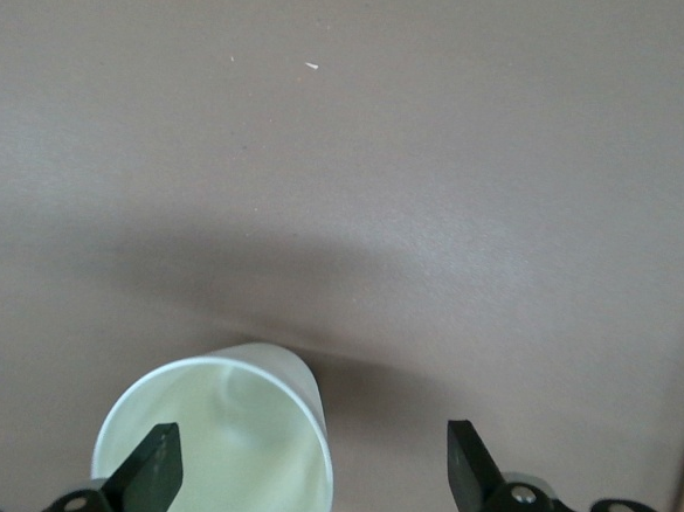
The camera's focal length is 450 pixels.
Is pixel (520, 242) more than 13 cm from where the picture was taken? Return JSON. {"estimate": true}
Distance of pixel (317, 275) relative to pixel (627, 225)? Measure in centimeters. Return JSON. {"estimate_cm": 14.9}
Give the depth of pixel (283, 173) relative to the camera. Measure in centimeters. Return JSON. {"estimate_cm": 21.7}
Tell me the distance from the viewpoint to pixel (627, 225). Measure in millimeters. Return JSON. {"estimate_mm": 212}
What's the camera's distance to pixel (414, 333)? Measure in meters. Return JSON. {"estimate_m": 0.215}
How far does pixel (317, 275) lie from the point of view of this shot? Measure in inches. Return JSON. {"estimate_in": 8.5}
